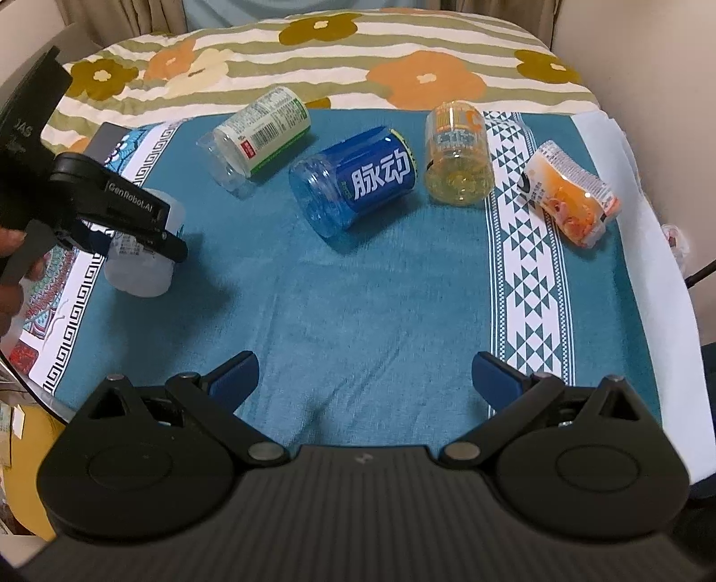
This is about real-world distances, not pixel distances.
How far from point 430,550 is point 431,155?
0.851 feet

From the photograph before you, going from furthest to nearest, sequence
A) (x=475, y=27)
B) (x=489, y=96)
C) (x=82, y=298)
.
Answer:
(x=475, y=27)
(x=489, y=96)
(x=82, y=298)

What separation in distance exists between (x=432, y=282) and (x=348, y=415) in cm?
11.6

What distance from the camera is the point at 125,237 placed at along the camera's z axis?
0.657ft

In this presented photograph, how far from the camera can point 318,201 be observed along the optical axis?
0.236m

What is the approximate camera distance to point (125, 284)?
0.212m

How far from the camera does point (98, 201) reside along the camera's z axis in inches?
5.31

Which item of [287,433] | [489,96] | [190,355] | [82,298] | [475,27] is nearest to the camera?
[287,433]

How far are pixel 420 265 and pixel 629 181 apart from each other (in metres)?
0.219

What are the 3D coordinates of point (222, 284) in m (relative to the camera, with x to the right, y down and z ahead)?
(-0.118, 0.009, 0.264)

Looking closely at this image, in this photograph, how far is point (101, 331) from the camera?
0.821 ft

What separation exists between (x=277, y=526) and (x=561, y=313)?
255mm

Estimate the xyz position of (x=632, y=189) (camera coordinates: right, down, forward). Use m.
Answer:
(0.241, -0.076, 0.218)

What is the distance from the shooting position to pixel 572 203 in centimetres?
22.4

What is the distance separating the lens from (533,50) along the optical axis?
765 millimetres

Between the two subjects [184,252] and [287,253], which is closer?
[184,252]

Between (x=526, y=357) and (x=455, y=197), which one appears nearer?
(x=526, y=357)

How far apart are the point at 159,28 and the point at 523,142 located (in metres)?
1.708

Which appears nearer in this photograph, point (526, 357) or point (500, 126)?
point (526, 357)

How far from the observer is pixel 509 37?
81.7cm

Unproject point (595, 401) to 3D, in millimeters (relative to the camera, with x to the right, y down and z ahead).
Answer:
(60, 33, 66)

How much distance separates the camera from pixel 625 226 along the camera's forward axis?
0.729 feet

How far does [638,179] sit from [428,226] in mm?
210
